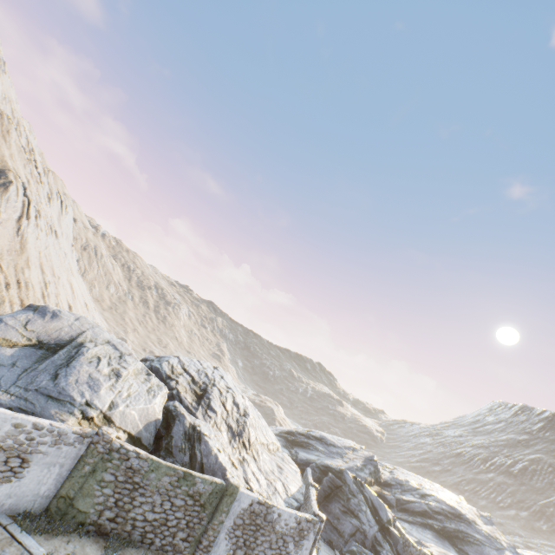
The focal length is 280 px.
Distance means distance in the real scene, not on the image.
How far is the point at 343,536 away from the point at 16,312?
26.3 m

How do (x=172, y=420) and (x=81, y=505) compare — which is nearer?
(x=81, y=505)

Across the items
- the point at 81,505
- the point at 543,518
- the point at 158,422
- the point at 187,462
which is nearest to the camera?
the point at 81,505

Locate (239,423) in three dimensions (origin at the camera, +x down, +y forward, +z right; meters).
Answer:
(11.77, 22.34, -3.04)

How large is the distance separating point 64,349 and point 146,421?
563 cm

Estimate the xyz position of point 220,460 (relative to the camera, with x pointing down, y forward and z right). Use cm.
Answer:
(1009, 1534, -314)

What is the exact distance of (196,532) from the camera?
12297 mm

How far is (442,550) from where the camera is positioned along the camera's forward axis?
23.5m

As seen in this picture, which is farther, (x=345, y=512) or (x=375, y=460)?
(x=375, y=460)

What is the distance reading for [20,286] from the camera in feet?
89.9

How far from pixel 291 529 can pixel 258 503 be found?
2576mm

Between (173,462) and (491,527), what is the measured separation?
1423 inches

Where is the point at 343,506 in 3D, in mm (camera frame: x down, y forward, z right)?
(18579, 22562, 5394)

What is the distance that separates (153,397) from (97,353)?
3.89 meters

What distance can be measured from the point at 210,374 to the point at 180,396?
6586 mm

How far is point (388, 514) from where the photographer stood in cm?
2320

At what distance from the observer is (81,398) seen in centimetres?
1216

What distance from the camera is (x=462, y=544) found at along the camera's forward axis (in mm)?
26188

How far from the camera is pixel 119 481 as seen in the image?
1121 centimetres

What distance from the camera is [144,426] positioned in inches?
571

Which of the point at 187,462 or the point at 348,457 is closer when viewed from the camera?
the point at 187,462

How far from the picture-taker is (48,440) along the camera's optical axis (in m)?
10.1

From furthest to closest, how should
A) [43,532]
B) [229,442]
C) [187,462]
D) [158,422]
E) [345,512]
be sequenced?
[345,512] > [229,442] > [158,422] > [187,462] > [43,532]
